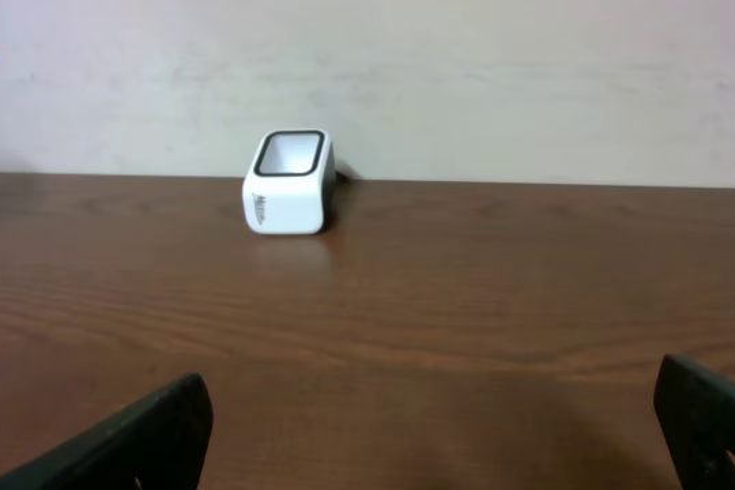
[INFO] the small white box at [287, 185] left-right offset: 14.4 centimeters to the left
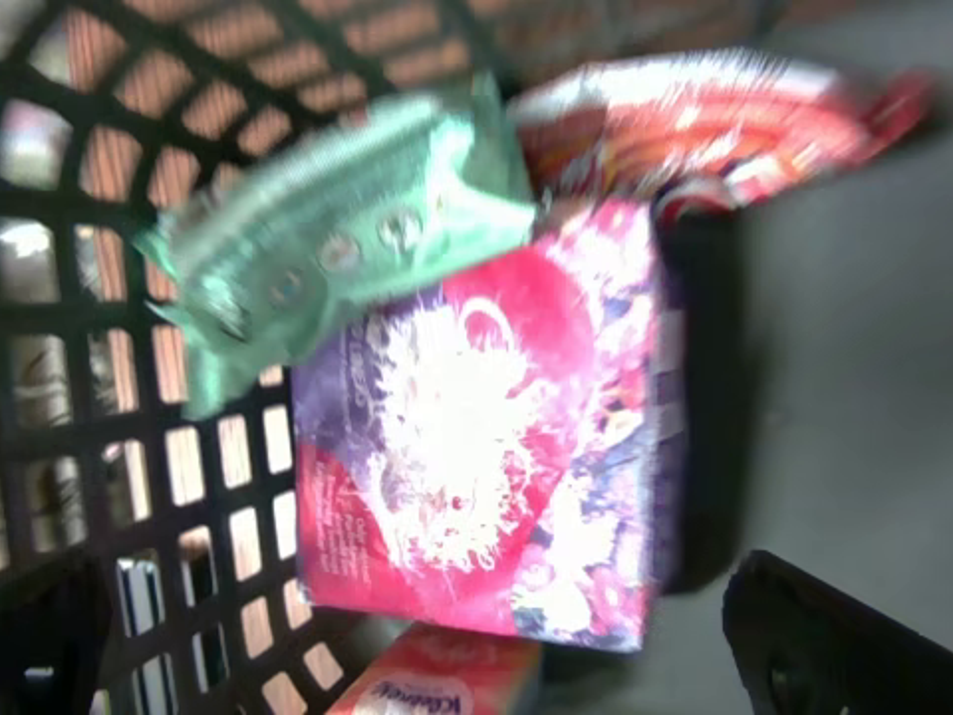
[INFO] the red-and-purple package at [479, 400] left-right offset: 1.9 centimeters to the right
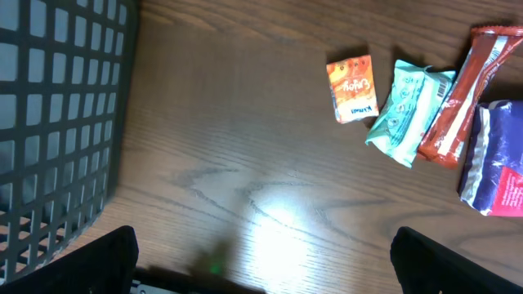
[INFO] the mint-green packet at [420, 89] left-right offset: 18.1 centimeters to the right
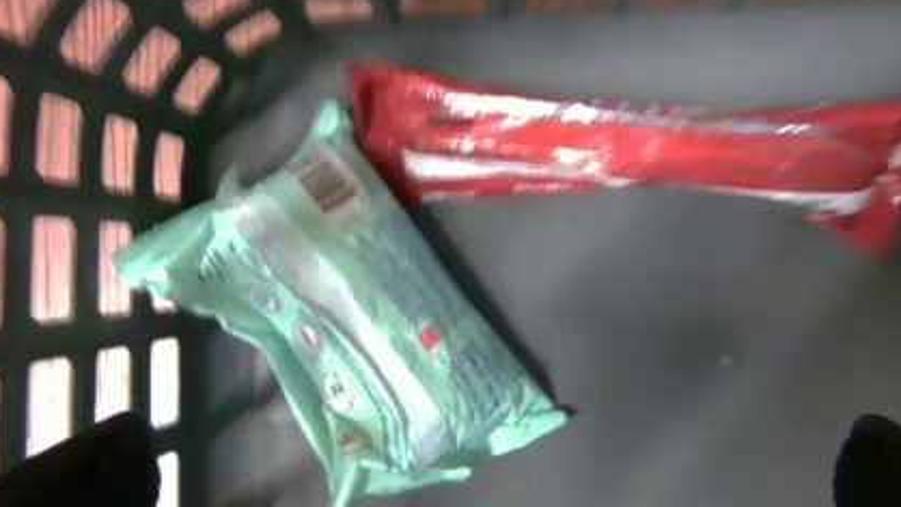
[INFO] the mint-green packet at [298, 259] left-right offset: 5.6 centimeters to the left
